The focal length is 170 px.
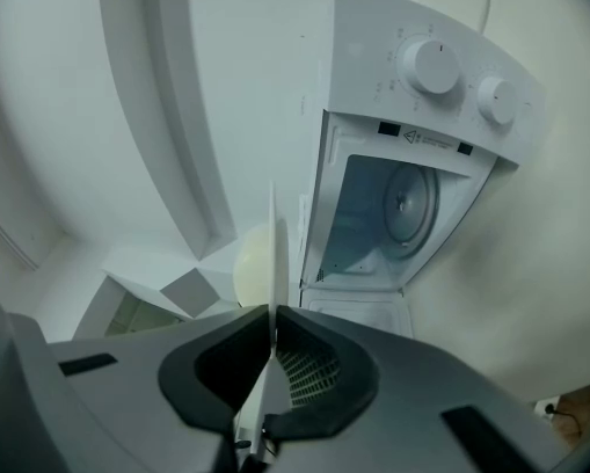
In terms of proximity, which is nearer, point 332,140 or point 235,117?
point 332,140

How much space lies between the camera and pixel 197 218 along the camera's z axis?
0.714 metres

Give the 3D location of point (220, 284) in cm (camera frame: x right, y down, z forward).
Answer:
(-38.1, 25.5, 85.0)

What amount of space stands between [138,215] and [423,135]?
0.857 m

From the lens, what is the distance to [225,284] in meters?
0.841

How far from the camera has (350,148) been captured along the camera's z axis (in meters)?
0.165

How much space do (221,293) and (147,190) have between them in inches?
28.03

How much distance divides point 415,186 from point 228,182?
22.77 inches

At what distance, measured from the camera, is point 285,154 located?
51.1 cm

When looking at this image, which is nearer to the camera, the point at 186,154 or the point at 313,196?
the point at 313,196

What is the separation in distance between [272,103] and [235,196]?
14.62 inches

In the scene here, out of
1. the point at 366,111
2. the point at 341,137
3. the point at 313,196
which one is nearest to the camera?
the point at 366,111

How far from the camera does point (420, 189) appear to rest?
0.283 metres

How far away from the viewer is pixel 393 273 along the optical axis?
1.219 ft

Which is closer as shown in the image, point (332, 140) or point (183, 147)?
point (332, 140)

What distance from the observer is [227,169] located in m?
0.561

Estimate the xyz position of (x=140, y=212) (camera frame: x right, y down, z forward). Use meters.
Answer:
(-0.599, -0.084, 0.532)

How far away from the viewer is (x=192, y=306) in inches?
34.57

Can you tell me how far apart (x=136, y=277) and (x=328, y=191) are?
98.1cm

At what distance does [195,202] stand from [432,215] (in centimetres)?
79.7

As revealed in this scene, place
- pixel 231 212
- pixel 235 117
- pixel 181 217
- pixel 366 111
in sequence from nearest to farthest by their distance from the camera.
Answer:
pixel 366 111
pixel 235 117
pixel 181 217
pixel 231 212

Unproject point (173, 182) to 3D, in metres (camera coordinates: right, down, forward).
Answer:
(-0.431, -0.188, 0.518)

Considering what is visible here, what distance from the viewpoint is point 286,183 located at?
23.26 inches
